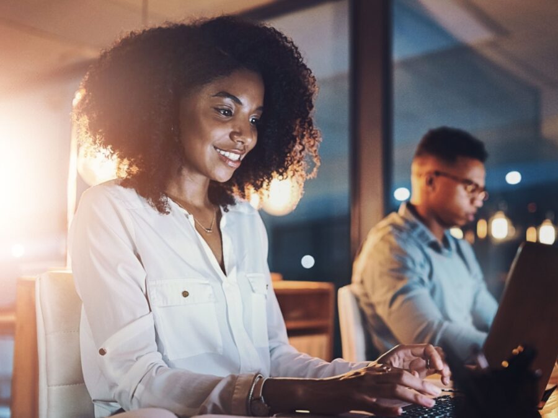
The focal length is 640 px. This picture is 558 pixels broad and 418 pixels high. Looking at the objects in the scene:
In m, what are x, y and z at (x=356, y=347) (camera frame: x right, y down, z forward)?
(0.27, 0.48, 2.18)

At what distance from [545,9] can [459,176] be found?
193 centimetres

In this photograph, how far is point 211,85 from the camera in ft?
4.99

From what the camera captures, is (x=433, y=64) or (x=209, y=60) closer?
(x=209, y=60)

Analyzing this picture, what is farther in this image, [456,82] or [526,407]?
[456,82]

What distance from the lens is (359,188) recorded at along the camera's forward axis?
3365 millimetres

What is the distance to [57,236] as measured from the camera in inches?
211

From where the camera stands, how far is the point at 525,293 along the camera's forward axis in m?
1.26

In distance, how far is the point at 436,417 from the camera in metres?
0.99

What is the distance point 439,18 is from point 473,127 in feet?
10.6

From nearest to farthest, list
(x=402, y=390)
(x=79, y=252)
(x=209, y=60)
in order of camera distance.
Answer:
(x=402, y=390) → (x=79, y=252) → (x=209, y=60)

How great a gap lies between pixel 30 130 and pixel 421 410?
5.56 metres

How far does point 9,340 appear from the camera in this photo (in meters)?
3.99

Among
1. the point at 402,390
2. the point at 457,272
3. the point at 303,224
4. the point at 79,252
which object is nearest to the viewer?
the point at 402,390

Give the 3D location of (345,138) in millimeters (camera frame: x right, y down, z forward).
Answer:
(893, -955, 8559)

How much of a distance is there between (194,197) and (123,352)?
0.47 meters

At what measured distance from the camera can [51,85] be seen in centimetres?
576

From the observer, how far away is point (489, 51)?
4981 millimetres

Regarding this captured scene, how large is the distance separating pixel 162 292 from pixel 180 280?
0.05 metres

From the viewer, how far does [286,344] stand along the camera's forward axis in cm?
161

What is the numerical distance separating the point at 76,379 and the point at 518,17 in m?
3.95

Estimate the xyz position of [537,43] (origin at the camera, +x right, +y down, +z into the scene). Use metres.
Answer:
(1.92, -1.23, 4.63)

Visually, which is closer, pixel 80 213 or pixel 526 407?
pixel 526 407
